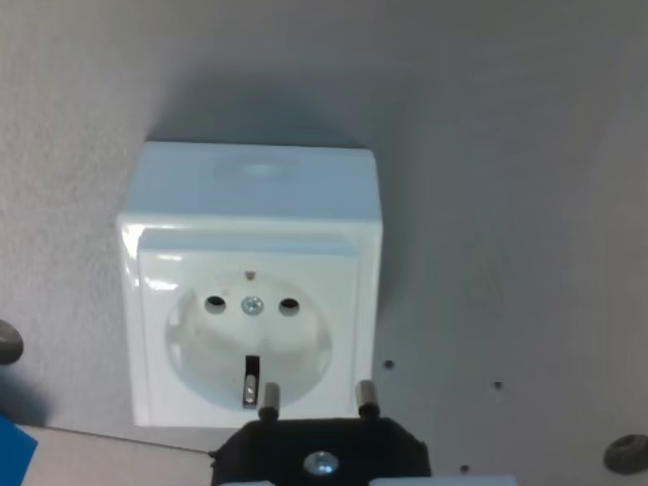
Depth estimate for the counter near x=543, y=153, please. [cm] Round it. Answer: 23 cm.
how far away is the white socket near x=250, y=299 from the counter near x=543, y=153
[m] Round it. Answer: 0.09 m.
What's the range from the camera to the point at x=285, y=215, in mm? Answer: 189 mm.
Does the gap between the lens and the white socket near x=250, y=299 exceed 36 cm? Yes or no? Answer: No.
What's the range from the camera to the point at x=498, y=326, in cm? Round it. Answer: 25 cm.
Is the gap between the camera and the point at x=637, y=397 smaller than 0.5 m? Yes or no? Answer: Yes.
